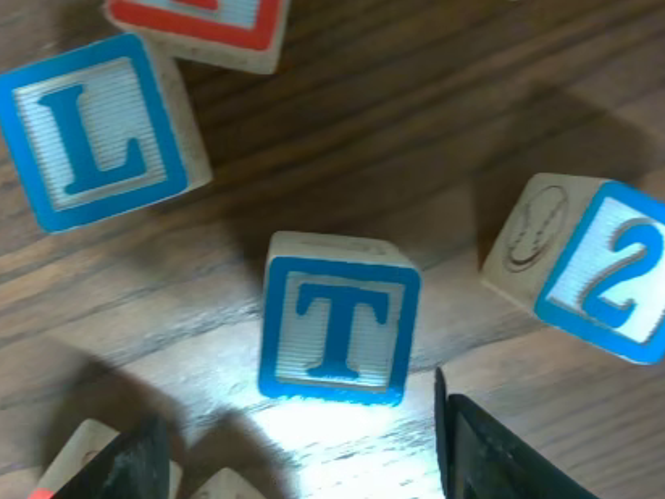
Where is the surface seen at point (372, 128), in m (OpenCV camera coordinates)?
(0.009, -0.029, 0.129)

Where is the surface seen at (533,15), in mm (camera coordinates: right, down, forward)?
(47, -55, 128)

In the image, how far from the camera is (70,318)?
129 mm

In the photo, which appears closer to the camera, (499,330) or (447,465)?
(447,465)

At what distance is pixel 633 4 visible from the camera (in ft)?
0.425

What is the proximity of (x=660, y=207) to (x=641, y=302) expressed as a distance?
0.019 metres

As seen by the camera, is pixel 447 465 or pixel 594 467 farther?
pixel 594 467

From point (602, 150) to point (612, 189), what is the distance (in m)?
0.035

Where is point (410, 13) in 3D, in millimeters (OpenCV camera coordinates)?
(18, -55, 125)

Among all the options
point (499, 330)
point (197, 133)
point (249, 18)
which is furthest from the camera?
point (499, 330)

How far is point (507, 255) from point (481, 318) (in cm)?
2.2

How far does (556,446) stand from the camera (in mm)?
149

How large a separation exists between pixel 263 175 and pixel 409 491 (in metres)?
0.096

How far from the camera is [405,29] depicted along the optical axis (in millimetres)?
125

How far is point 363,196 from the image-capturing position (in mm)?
131

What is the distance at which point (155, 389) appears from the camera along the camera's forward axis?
13.5 centimetres

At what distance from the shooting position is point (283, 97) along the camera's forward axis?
12.5cm

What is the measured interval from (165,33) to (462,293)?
0.093 metres

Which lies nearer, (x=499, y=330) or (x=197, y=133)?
(x=197, y=133)

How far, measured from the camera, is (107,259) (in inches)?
5.03

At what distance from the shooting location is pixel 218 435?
139 millimetres

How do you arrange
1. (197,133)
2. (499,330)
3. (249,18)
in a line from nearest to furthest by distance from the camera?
(249,18)
(197,133)
(499,330)
